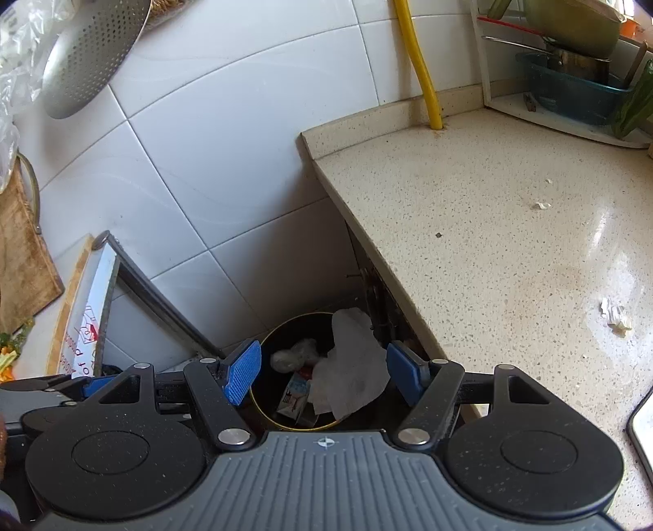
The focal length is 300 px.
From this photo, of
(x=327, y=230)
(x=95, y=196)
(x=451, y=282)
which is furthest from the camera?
(x=327, y=230)

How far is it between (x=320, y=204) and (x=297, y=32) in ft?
0.881

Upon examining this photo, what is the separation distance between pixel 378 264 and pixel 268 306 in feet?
1.246

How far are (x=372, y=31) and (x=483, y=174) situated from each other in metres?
0.245

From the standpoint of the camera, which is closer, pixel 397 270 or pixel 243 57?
pixel 397 270

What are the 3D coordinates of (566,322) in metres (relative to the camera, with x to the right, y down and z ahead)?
(0.165, 0.033, 0.161)

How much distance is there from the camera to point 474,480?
40 millimetres

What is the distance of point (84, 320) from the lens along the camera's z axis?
250 millimetres

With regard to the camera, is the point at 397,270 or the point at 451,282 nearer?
the point at 451,282

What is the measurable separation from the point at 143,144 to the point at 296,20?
10.06 inches

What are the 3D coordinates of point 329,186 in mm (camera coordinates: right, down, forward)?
(2, -108, 358)

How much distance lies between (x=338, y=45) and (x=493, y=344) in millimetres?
385

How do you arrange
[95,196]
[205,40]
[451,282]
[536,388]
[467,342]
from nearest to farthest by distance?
1. [536,388]
2. [467,342]
3. [451,282]
4. [205,40]
5. [95,196]

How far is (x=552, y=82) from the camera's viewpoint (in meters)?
0.284

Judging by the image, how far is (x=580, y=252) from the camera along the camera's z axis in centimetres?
19.0

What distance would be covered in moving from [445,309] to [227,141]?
34.1cm

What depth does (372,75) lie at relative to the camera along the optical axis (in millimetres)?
356

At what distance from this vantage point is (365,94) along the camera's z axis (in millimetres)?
375

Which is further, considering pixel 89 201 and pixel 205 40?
pixel 89 201

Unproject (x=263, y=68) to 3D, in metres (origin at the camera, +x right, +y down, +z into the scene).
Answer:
(-0.082, -0.260, 0.313)

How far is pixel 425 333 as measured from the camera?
0.652 ft

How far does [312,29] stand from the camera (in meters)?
0.291

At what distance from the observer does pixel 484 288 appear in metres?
0.200
